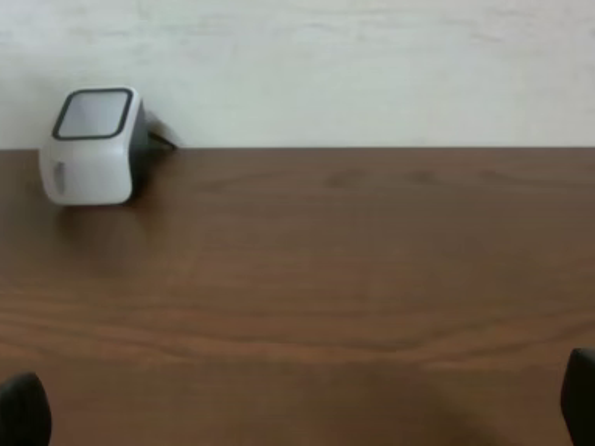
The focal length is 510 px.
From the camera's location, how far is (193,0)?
0.534m

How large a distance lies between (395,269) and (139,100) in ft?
1.055

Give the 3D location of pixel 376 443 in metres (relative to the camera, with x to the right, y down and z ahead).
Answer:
(0.043, 0.119, 0.271)

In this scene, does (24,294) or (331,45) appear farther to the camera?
(331,45)

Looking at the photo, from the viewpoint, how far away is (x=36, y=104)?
1.989 feet

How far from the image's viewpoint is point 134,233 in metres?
0.460

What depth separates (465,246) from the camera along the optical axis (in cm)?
42.7

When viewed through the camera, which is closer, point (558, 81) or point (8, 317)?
point (8, 317)

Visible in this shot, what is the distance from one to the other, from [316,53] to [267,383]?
378 mm

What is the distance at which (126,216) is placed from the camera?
0.485m

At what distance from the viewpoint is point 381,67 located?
0.558 metres

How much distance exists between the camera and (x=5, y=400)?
80mm

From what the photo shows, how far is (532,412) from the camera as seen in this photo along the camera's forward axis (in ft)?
0.932

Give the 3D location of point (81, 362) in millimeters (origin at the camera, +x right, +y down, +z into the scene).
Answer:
(-141, 91, 326)

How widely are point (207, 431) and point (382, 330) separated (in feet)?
0.436

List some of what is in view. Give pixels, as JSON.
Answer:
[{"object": "dark window", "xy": [95, 114]}]

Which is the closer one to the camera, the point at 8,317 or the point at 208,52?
the point at 8,317

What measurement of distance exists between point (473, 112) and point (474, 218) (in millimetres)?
172
